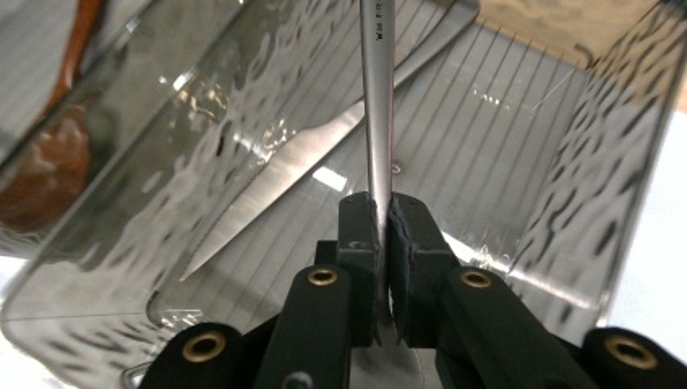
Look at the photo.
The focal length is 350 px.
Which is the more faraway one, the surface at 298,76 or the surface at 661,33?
Of the surface at 298,76 and the surface at 661,33, the one farther from the camera is the surface at 298,76.
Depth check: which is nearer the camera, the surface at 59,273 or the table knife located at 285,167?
Looking at the surface at 59,273 and the table knife located at 285,167, the camera sits closer to the surface at 59,273.
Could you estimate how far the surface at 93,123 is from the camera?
The depth of the surface at 93,123 is 13.1 centimetres.
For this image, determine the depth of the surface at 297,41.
The surface at 297,41 appears at a camera distance of 18.1 centimetres.
